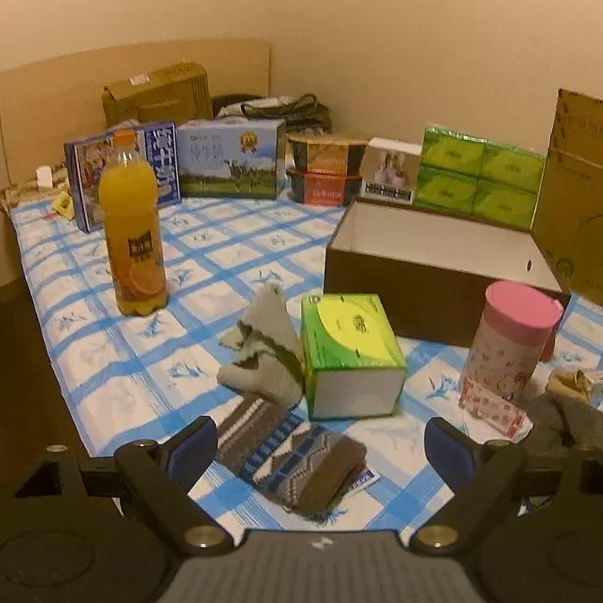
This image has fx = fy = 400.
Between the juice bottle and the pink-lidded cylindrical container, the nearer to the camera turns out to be the pink-lidded cylindrical container.
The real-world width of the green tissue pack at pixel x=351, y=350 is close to 10.1 cm.
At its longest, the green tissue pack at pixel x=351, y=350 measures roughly 14.4 cm.
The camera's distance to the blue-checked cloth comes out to 45.2 cm.
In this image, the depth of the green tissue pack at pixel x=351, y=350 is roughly 40.1 cm.
